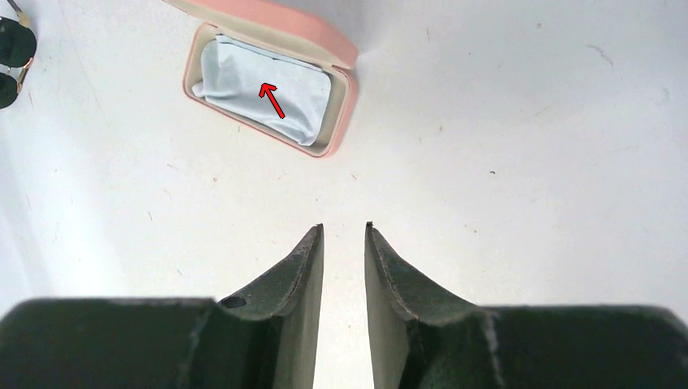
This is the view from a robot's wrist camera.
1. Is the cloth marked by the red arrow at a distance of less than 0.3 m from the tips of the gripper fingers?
yes
